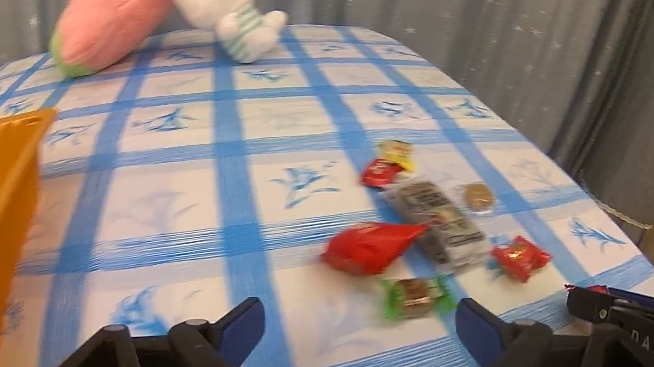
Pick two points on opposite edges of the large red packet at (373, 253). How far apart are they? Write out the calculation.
Physical size ≈ 3.3 cm
Edge pixels: (373, 222), (373, 276)
Apparent size = 276 - 222 = 54 px
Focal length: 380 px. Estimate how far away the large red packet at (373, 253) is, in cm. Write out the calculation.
Depth = focal length × physical size / apparent size = 380 × 3.3 / 54 = 23.2 cm
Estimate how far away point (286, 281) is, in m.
0.22
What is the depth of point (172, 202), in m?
0.25
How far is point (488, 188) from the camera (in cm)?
31.0
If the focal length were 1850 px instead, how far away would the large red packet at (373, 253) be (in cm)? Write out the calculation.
Depth = focal length × physical size / apparent size = 1850 × 3.3 / 54 = 113.1 cm
